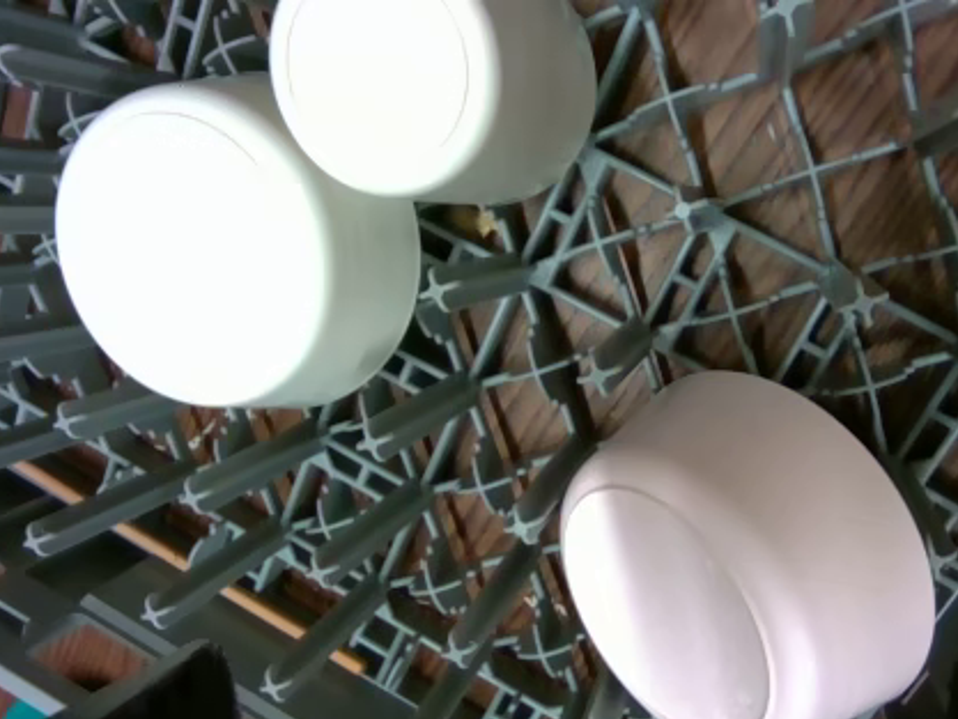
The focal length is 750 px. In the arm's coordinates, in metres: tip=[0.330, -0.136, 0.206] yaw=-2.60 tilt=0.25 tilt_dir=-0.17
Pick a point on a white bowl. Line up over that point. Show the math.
White bowl: pixel (240, 265)
Spot straight below the gripper: (675, 420)
Gap right in the image ~ -0.130 m
Gap up in the image ~ 0.041 m
Image right, in the arm's axes = (cos(yaw), sin(yaw)) = (cos(-2.60), sin(-2.60)) = (-0.857, -0.516)
Image up, in the arm's axes = (-sin(yaw), cos(yaw)) = (0.516, -0.857)
Move = gap right * image right + gap up * image up = -0.130 * (-0.857, -0.516) + 0.041 * (0.516, -0.857) = (0.133, 0.032) m
New position = tip + move = (0.330, -0.136) + (0.133, 0.032) = (0.463, -0.104) m
Length of the move = sqrt(0.133**2 + 0.032**2) = 0.137 m
Lined up already (within 0.02 m)? 0.137 >= 0.02, so no
